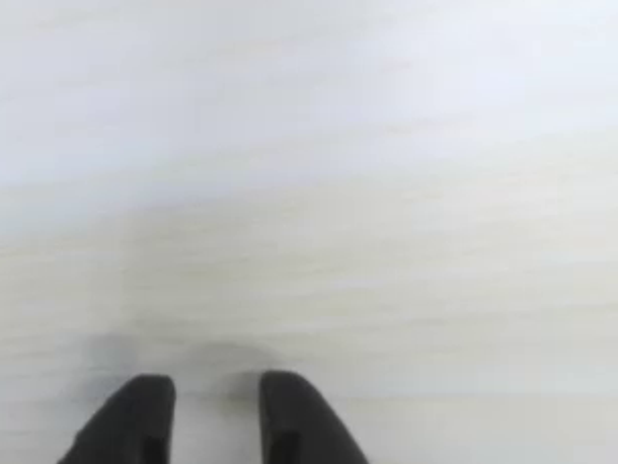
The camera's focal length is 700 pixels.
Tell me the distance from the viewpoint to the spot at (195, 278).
approx. 12.7 centimetres
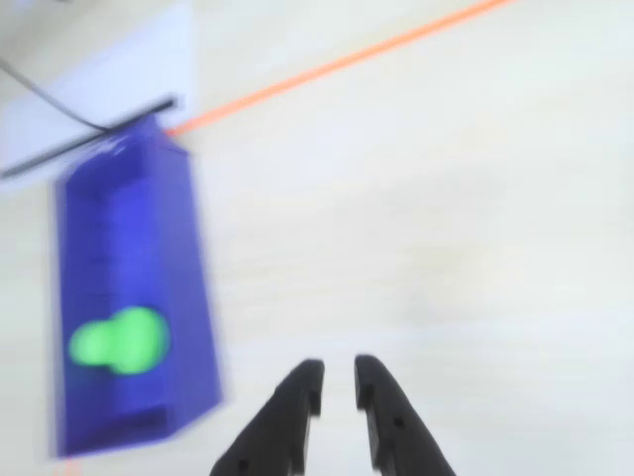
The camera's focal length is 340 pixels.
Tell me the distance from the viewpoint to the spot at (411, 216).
approx. 24.9 centimetres
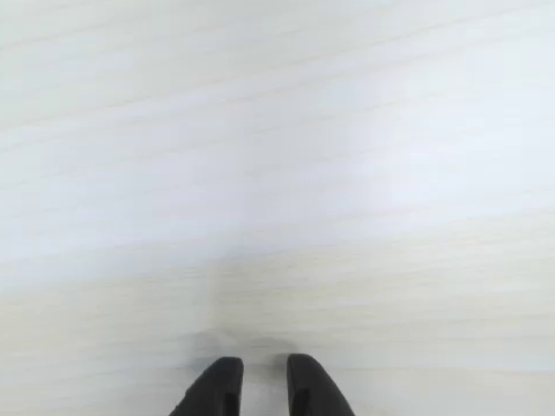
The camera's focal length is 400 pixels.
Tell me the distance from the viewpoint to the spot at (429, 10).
approx. 13.0 centimetres
